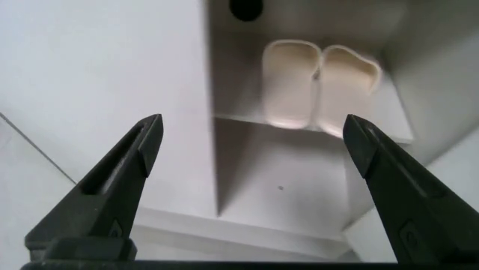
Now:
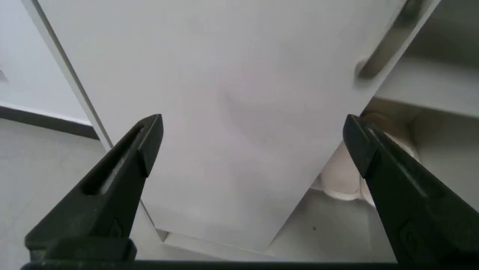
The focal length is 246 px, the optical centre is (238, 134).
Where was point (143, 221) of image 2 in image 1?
hidden
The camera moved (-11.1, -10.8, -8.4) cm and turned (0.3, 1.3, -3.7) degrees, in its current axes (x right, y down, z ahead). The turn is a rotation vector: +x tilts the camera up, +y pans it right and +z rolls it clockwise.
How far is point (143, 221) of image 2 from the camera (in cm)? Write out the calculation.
In image 1: hidden, so can't triangulate
Estimated depth ≈ 69.2 cm
